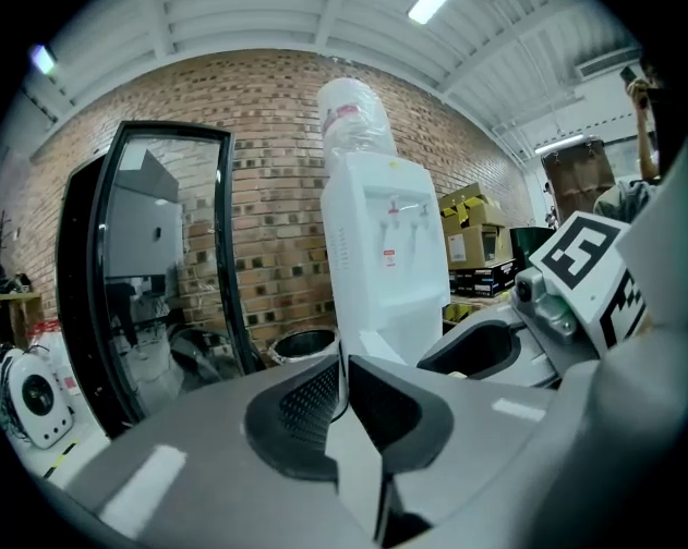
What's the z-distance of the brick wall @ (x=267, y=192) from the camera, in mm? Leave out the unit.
664
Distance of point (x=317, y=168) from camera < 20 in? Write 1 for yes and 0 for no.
0
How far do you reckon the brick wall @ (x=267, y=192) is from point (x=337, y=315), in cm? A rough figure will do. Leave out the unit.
62
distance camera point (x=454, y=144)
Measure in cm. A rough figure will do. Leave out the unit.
121
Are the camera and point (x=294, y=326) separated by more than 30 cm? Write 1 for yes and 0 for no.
1
